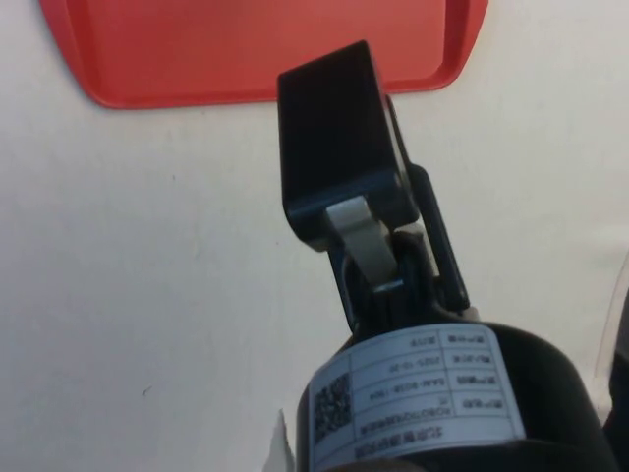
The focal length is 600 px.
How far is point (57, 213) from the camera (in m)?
0.575
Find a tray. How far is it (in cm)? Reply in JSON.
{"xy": [246, 49], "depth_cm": 54.8}
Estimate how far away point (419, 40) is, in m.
0.571
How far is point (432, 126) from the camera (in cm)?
60.7
